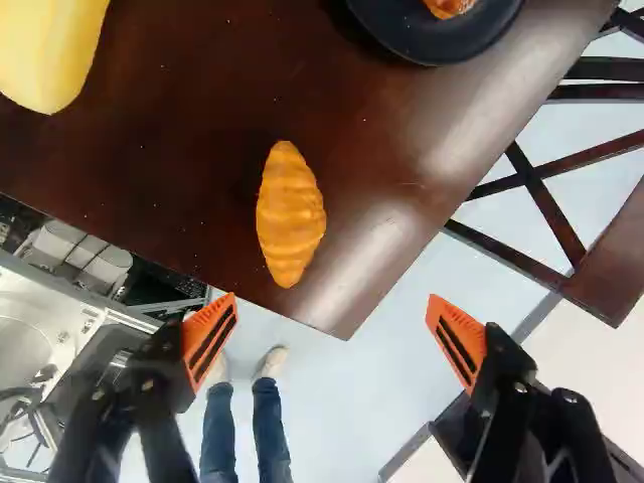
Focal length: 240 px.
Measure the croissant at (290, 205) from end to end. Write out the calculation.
True size ~ 14.4 cm
Edges: (290, 142), (290, 287)
Size in pixels = 287 - 142 = 145 px
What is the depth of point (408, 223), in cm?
31.0
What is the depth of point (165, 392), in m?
0.101
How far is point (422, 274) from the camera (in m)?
1.458
